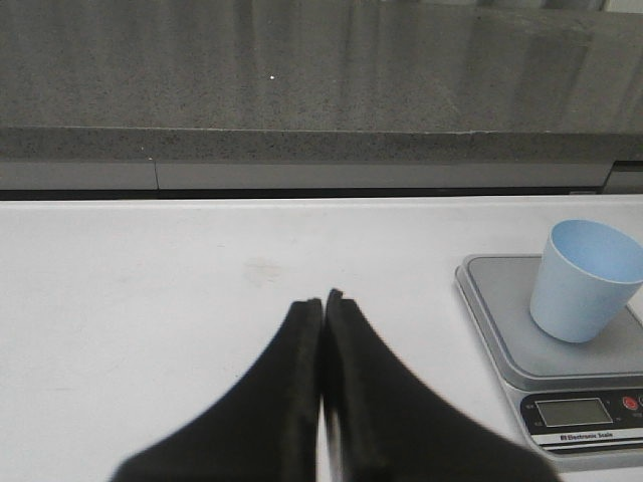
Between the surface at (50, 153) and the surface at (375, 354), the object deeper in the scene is the surface at (50, 153).
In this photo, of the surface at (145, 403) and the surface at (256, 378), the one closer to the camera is the surface at (256, 378).
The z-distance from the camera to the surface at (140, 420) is 37 centimeters.
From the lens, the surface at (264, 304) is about 47 centimeters away.
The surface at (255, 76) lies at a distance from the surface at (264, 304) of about 34 centimeters.
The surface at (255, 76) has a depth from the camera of 67 centimeters.
